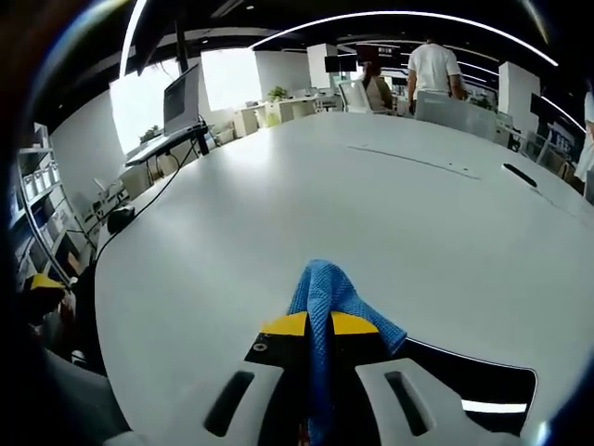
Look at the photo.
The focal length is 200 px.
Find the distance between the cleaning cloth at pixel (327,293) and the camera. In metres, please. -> 0.110
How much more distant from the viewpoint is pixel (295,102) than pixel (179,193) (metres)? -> 3.157
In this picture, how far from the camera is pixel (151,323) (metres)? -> 0.129
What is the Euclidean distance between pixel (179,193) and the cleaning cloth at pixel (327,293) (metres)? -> 0.388
